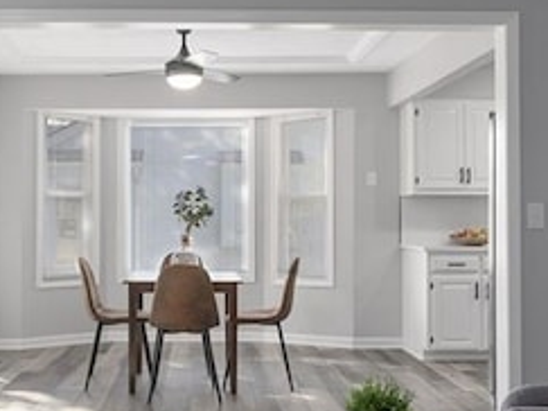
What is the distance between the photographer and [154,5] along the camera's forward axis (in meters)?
4.22

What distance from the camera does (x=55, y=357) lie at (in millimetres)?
7022

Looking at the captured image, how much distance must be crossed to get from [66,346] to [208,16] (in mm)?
4224

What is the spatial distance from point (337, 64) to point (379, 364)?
2412 mm

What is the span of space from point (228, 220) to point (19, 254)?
75.4 inches

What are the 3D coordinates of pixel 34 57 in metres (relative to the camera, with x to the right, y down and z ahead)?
(-1.87, -1.16, 6.96)

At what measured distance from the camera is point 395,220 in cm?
795

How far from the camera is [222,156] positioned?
8.31 m

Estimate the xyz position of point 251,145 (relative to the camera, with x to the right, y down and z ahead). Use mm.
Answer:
(-214, -545, 8259)

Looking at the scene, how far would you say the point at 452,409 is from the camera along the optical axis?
542 centimetres

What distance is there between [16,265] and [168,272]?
7.85 feet

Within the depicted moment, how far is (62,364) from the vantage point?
6711 mm

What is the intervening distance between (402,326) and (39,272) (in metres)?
3.13

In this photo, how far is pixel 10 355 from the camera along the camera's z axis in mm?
7097

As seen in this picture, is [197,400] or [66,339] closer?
[197,400]

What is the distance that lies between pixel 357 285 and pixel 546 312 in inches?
143

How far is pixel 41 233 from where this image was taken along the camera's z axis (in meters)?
7.68

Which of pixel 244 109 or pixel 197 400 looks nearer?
pixel 197 400

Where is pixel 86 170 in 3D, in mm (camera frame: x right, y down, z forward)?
(-1674, -312, 8010)

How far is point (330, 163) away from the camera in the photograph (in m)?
7.96
